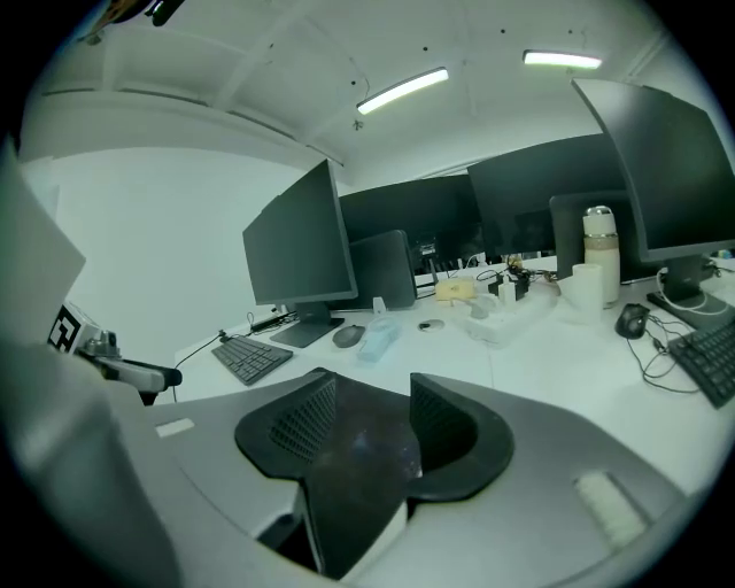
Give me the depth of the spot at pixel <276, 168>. 78.4 in.
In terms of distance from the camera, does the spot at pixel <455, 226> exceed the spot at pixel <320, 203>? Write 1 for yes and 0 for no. 1
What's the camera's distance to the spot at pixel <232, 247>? 57.6 in.
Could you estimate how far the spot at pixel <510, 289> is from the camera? 12.2 in.
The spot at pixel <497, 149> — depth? 74.9 in.
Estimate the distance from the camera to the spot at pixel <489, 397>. 2.5 in.
